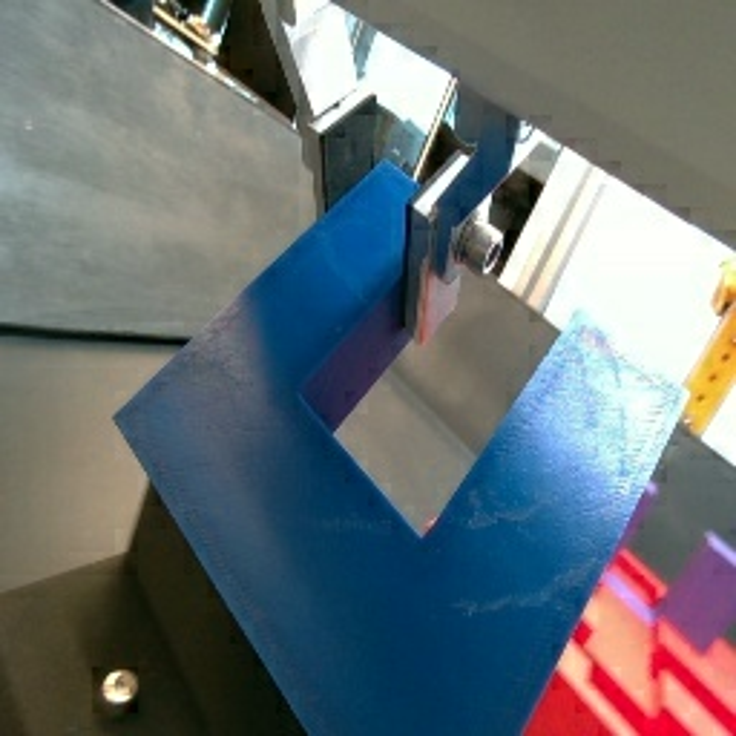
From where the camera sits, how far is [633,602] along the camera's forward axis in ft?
1.160

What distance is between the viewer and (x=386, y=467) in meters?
0.402

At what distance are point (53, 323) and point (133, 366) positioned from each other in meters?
0.051

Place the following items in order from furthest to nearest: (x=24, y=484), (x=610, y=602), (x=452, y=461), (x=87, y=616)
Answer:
1. (x=452, y=461)
2. (x=610, y=602)
3. (x=24, y=484)
4. (x=87, y=616)

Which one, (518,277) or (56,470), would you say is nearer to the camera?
(56,470)

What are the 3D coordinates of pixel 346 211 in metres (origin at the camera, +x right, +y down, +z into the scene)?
(-0.006, -0.053, 0.201)

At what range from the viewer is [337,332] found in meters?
0.171

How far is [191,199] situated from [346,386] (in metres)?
0.276

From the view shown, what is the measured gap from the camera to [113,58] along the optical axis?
35.0 cm

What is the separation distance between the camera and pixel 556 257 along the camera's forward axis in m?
0.581

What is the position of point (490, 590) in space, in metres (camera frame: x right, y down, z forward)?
(0.037, 0.048, 0.127)

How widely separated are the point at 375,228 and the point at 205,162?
0.280m

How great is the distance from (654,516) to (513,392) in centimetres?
16.9

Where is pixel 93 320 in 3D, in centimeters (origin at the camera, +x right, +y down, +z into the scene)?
(-18.0, -2.4, 30.1)

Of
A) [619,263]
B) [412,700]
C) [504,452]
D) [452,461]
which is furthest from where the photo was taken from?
[619,263]

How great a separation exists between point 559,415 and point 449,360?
16.69 inches

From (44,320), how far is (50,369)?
2.9cm

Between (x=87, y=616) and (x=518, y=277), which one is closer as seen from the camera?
(x=87, y=616)

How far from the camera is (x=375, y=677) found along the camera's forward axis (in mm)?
119

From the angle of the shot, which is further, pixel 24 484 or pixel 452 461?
pixel 452 461

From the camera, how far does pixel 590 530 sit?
13.4 centimetres

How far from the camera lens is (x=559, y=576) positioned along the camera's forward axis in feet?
0.422

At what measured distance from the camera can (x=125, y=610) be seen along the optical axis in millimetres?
178
